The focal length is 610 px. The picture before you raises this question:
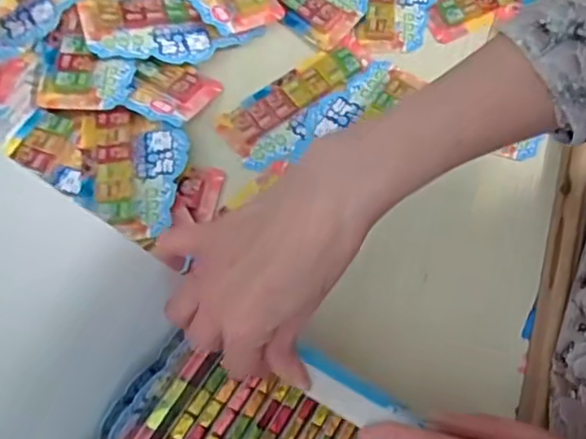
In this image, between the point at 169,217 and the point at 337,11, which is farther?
the point at 337,11

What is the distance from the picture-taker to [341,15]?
1.780 feet

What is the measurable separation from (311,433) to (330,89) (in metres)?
0.279

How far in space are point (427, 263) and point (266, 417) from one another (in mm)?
156

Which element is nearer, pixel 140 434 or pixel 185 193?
pixel 140 434

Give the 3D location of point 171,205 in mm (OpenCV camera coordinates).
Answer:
(-90, -12, 498)

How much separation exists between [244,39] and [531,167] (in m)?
0.275

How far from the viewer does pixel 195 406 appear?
0.418 m

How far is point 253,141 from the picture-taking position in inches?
20.58

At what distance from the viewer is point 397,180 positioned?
0.301 m

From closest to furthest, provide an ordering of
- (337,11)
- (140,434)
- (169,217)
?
(140,434)
(169,217)
(337,11)

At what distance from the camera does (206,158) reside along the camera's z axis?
523 millimetres

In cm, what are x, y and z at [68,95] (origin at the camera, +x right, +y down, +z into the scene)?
(-17.2, -9.9, 52.1)

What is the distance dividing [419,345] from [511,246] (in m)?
0.107

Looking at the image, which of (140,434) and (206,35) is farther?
(206,35)

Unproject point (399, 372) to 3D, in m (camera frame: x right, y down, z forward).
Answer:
(0.075, 0.106, 0.419)

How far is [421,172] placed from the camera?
0.304 metres

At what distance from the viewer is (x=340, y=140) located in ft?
1.010

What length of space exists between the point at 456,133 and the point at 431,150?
0.054 ft

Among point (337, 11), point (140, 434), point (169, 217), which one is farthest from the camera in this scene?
point (337, 11)

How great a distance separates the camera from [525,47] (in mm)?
303

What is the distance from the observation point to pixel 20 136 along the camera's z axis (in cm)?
51.4

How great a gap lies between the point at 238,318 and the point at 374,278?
0.501 ft
